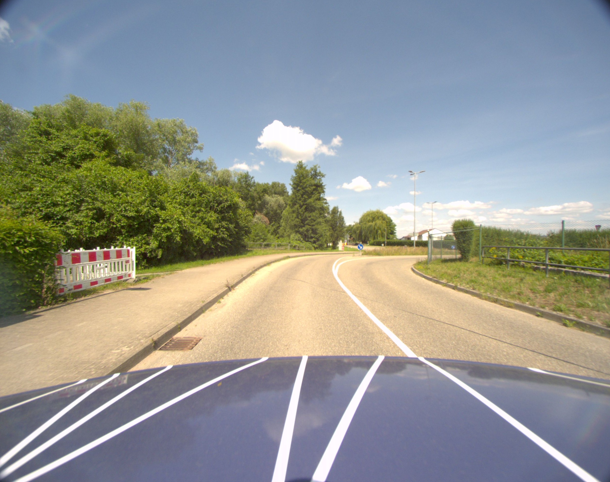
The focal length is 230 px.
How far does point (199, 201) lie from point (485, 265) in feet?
54.9

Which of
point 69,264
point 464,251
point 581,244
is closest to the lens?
point 69,264

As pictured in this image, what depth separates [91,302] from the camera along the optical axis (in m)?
5.32

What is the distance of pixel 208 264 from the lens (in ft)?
41.6

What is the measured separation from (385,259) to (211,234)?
14756 millimetres

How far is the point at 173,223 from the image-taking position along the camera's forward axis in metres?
12.6

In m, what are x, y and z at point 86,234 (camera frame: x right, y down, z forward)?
(-9.08, -0.25, 9.36)

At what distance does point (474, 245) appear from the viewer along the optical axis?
48.9 feet

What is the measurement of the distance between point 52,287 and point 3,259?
3.17ft

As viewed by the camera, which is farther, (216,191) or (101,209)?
(216,191)

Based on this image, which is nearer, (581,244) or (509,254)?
(509,254)

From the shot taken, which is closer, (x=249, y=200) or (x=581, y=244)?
(x=581, y=244)

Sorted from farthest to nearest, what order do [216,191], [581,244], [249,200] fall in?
[249,200] → [581,244] → [216,191]

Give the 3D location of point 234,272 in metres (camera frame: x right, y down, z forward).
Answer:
(-3.37, 1.52, 10.72)

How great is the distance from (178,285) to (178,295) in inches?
55.8

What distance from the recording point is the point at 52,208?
9431mm

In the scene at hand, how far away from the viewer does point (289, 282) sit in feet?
30.3

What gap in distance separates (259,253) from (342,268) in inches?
550

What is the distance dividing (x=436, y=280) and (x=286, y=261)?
12.1 metres

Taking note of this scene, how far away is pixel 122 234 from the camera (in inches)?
467

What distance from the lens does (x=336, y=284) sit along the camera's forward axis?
27.1ft

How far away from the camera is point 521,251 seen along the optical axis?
9.98m

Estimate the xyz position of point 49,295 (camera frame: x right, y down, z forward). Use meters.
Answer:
(-5.25, 1.12, 4.62)
